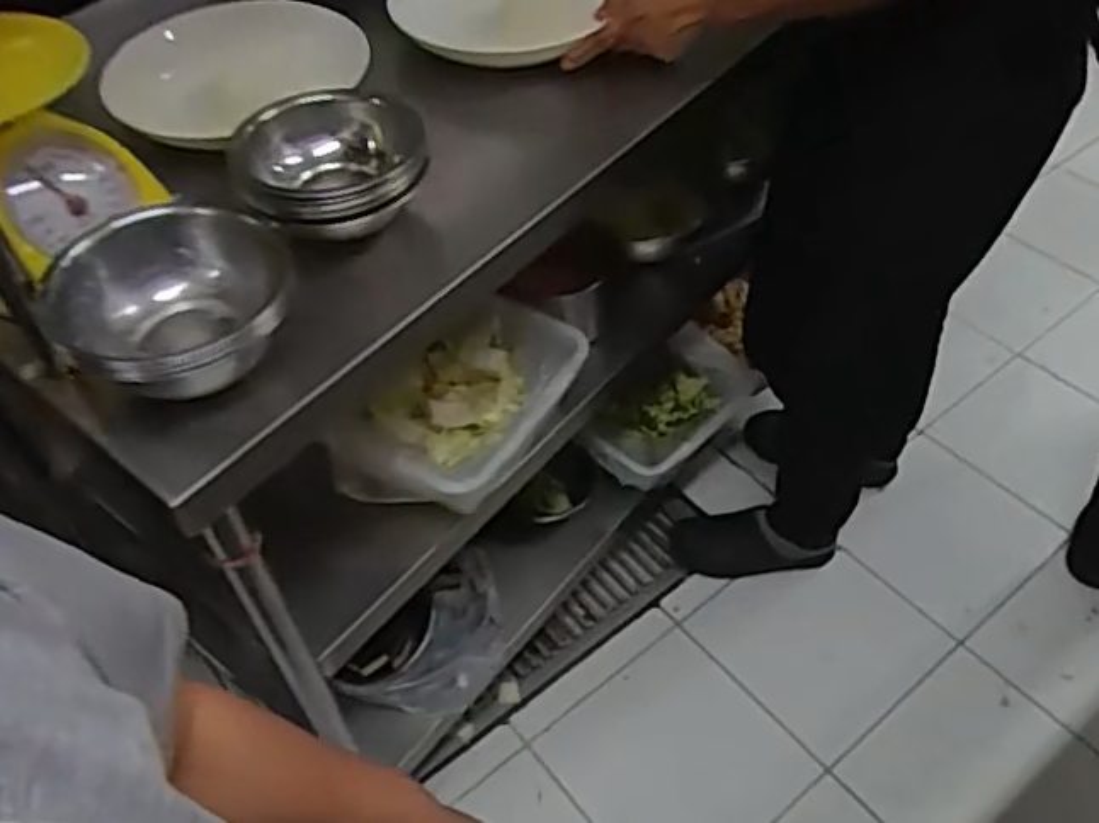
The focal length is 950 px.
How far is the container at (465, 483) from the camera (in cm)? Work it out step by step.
Opposite edges: (357, 500), (579, 331)
Physical size ~ 31.3 cm
Size in the image = sqrt((579 - 357)**2 + (500 - 331)**2) = 279 px
Depth = focal length * physical size / size in the image = 950 * 31.3 / 279 = 106.6 cm
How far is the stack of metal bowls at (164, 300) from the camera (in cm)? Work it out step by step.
Opposite edges: (37, 302), (289, 300)
Physical size ~ 18.6 cm
Size in the image = sqrt((289 - 37)**2 + (302 - 300)**2) = 252 px
Depth = focal length * physical size / size in the image = 950 * 18.6 / 252 = 70.1 cm
